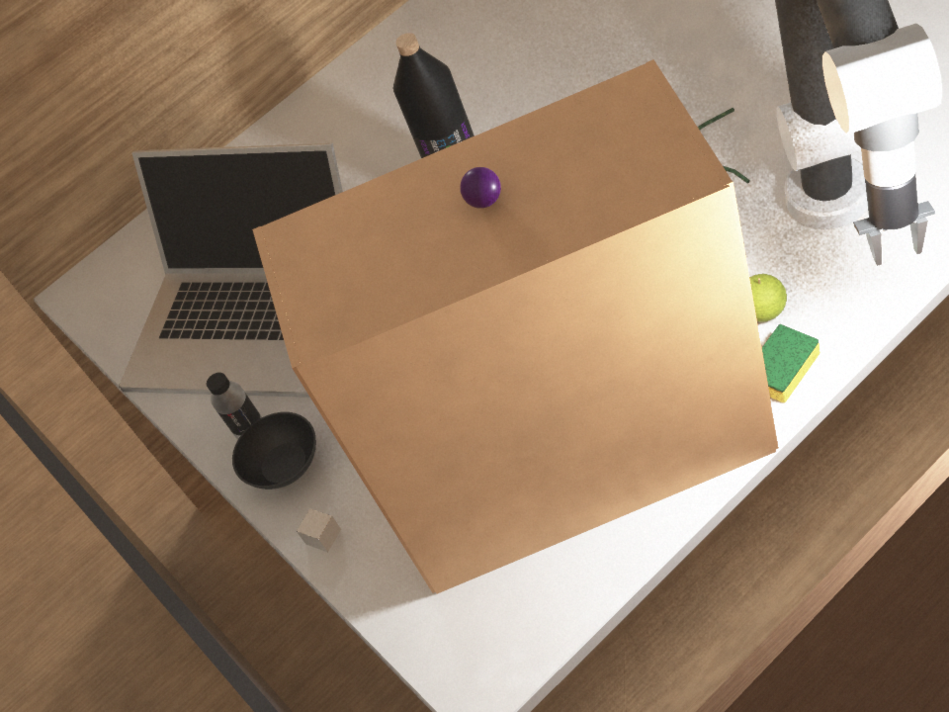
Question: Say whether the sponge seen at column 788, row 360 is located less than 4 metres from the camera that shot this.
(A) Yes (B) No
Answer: A

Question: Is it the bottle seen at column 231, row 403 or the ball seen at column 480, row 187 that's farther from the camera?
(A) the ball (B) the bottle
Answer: B

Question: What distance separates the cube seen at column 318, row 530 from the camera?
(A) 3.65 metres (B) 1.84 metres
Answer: B

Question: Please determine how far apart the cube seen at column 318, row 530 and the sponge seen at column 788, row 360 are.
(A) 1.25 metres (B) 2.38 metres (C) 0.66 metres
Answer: C

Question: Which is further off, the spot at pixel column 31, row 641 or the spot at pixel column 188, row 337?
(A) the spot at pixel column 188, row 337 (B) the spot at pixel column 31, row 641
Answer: B

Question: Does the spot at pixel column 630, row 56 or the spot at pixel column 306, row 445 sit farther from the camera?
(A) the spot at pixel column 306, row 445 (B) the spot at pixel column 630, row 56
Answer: B

